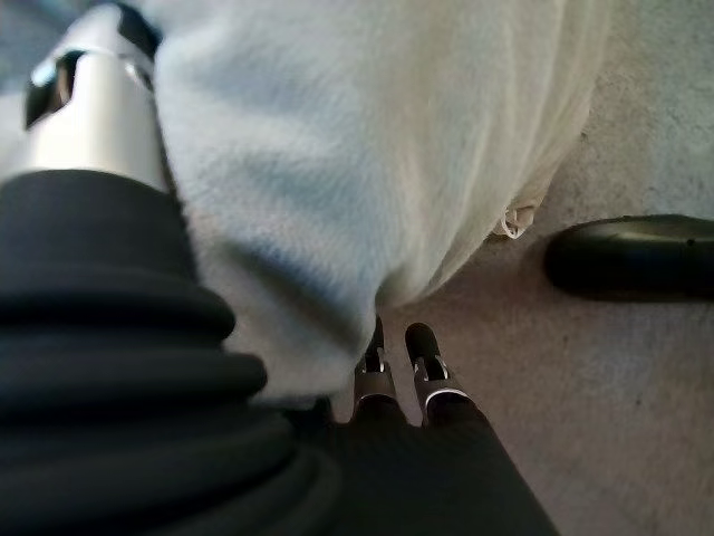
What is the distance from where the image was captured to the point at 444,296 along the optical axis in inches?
13.42

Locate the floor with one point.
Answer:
(625, 379)

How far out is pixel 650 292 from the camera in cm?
27.4

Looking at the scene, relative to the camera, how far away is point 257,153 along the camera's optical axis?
78 mm

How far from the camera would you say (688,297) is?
10.66 inches

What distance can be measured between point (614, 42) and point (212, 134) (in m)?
0.334

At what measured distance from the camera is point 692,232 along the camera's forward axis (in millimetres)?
256

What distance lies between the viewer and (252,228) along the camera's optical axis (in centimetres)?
7.7

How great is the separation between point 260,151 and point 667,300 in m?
0.347

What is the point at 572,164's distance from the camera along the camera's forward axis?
0.952 feet

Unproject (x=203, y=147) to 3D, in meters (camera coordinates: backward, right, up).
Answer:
(-0.078, -0.028, 0.022)

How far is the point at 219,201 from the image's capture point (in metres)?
0.076

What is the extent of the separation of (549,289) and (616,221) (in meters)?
0.072

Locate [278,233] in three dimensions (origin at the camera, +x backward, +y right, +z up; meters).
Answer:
(-0.079, -0.012, 0.003)
